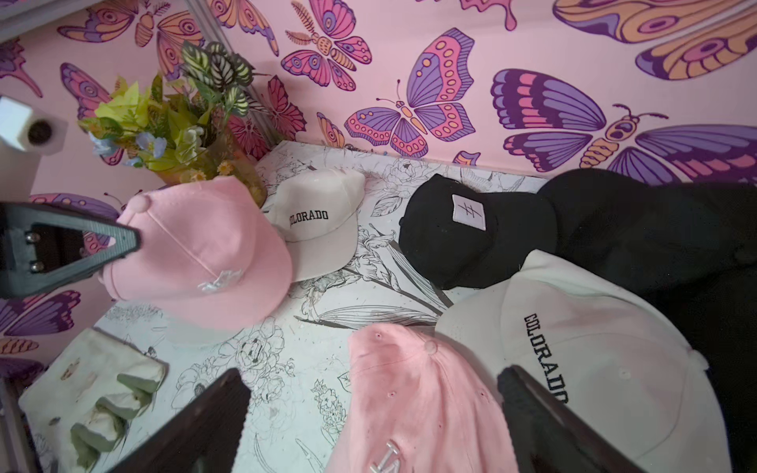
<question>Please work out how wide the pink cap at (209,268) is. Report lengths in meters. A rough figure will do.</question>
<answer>about 0.21 meters</answer>
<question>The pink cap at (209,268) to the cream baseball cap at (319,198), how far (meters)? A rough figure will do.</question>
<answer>about 0.23 meters</answer>
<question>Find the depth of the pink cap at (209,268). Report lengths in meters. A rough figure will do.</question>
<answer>about 0.25 meters</answer>
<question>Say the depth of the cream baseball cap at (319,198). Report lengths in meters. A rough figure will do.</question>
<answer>about 0.45 meters</answer>
